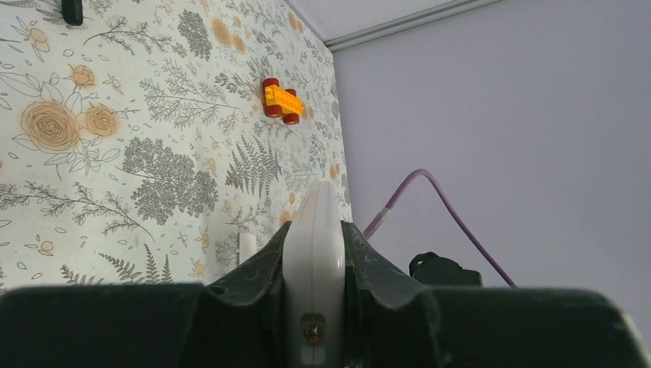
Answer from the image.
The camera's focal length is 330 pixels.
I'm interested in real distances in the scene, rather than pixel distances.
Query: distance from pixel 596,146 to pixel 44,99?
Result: 957 mm
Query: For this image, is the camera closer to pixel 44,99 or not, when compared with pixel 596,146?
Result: yes
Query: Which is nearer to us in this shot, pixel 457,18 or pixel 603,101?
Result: pixel 603,101
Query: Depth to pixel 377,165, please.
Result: 926 mm
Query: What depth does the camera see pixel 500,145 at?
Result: 810 mm
